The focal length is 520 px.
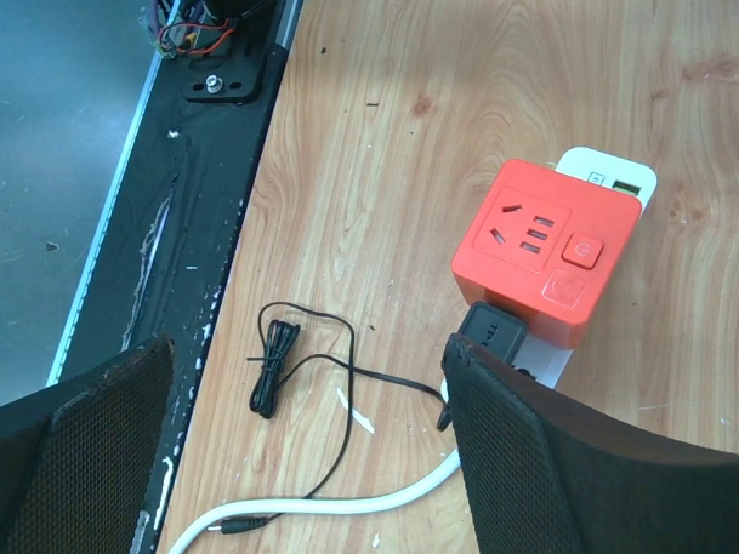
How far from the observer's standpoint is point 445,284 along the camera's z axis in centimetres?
32.2

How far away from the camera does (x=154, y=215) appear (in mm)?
395

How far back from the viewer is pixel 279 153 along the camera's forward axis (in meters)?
0.384

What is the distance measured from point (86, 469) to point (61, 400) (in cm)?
1.4

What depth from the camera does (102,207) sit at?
0.412m

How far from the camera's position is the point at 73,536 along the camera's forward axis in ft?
0.288

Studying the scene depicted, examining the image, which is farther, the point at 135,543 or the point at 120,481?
the point at 135,543

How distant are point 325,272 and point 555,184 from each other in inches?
6.47

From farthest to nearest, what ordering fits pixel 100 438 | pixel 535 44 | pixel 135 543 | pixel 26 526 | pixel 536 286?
pixel 535 44 → pixel 135 543 → pixel 536 286 → pixel 100 438 → pixel 26 526

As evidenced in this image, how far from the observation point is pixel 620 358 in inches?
11.27

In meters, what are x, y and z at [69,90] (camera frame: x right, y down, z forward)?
(-0.283, -0.176, 0.468)

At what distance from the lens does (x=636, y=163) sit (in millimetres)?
314

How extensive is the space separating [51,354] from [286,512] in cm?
22.7

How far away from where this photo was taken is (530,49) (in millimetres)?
354

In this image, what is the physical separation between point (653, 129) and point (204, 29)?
0.344m

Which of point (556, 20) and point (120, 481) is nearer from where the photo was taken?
point (120, 481)

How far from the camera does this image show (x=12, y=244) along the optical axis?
1.406ft

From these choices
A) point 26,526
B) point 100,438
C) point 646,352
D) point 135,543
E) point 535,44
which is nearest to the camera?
point 26,526

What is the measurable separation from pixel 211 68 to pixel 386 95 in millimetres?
152

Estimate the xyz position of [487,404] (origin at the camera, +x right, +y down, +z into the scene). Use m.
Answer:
(0.024, 0.027, 0.111)

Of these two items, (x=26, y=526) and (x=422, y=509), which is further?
(x=422, y=509)

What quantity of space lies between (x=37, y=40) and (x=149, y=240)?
0.979 feet

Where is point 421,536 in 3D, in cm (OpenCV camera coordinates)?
(2.8, 14.1, 28.5)
